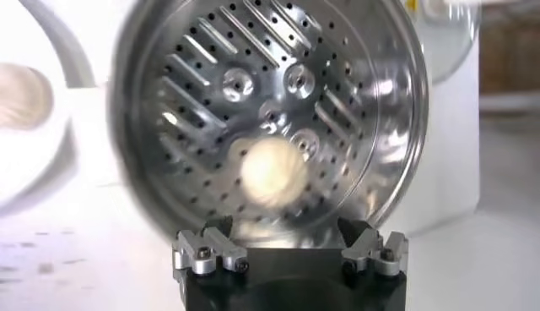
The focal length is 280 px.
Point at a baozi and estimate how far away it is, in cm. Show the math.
Position in the image: (272, 171)
Edge pixels: (241, 159), (303, 185)
Span in pixels = √((303 − 241)² + (185 − 159)²) = 67 px
Real span ≈ 7.4 cm
Depth = focal length × real span / span in pixels = 280 × 7.4 / 67 = 30.9 cm
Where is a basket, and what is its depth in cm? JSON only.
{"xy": [371, 85], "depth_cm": 34.3}
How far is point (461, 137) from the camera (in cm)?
61.8
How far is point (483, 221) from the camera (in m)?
0.581
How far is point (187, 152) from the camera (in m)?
0.293
